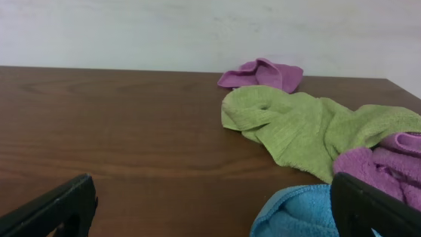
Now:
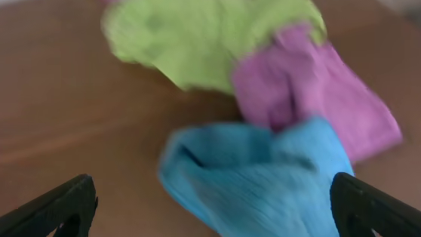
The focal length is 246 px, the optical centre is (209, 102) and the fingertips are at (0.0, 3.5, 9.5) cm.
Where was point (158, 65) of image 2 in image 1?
[262, 139]
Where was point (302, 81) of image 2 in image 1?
[417, 189]
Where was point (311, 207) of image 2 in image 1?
out of view
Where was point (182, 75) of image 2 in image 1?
[283, 153]
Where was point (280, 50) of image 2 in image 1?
[392, 151]
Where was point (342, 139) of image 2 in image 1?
out of view
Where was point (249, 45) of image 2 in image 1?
[357, 142]
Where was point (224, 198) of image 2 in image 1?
out of view
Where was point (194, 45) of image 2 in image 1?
[299, 132]
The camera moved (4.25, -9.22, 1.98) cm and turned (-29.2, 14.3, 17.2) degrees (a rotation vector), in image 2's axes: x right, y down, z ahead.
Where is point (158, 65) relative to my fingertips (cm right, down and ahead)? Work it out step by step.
In image 1: (262, 139)
Lens distortion: small
Corrected for the turn = (262, 139) rotated by (29.2, -14.3, -17.2) degrees = (190, 2)
Disparity in y = 2 − 65 = -63 px
Pixels from centre = 2 − 102 = -100 px
Depth = (focal length × move down − pixels from centre × move ahead) / disparity = (246 × (-9.22) − (-100) × 1.98) / (-63) = (-2268.12 − (-198)) / (-63) = -2070.12 / (-63) = 32.9 cm
Right of the camera = (x − centre x) × depth / focal length = (158 − 209) × 32.9 / 246 = -6.8 cm
Down from the camera = (y − centre y) × depth / focal length = (65 − 102) × 32.9 / 246 = -4.9 cm
From the fingertips = (right, down, depth) − fingertips = (-6.8, -4.9, 32.9) − (0.0, 3.5, 9.5) = (-6.8, -8.4, 23.4) cm
Between the fingers? no
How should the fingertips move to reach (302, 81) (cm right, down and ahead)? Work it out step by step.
In image 1: (417, 189)
Lens distortion: small
Corrected for the turn = (417, 189) rotated by (29.2, -14.3, -17.2) degrees = (326, 10)
Disparity in y = 10 − 81 = -71 px
Pixels from centre = 10 − 102 = -92 px
Depth = (focal length × move down − pixels from centre × move ahead) / disparity = (246 × (-9.22) − (-92) × 1.98) / (-71) = (-2268.12 − (-182.16)) / (-71) = -2085.96 / (-71) = 29.4 cm
Right of the camera = (x − centre x) × depth / focal length = (302 − 209) × 29.4 / 246 = 11.1 cm
Down from the camera = (y − centre y) × depth / focal length = (81 − 102) × 29.4 / 246 = -2.5 cm
From the fingertips = (right, down, depth) − fingertips = (11.1, -2.5, 29.4) − (0.0, 3.5, 9.5) = (11.1, -6.0, 19.9) cm
Between the fingers? no
